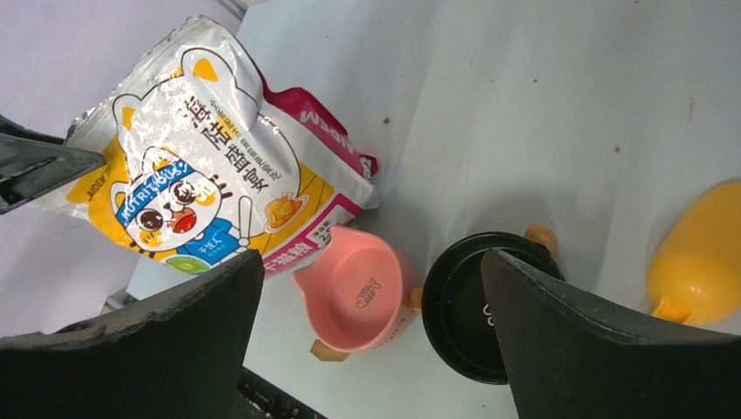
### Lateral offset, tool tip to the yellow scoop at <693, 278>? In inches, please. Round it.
9 in right

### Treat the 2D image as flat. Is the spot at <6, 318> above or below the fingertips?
below

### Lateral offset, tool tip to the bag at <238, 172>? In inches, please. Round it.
5 in left

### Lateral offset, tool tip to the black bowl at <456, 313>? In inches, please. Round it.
3 in right

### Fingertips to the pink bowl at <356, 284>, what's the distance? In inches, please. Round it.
12 in

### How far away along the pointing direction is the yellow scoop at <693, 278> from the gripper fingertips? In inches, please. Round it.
2 in

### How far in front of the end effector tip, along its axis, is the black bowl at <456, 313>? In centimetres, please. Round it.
7 cm

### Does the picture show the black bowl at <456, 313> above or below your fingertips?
below

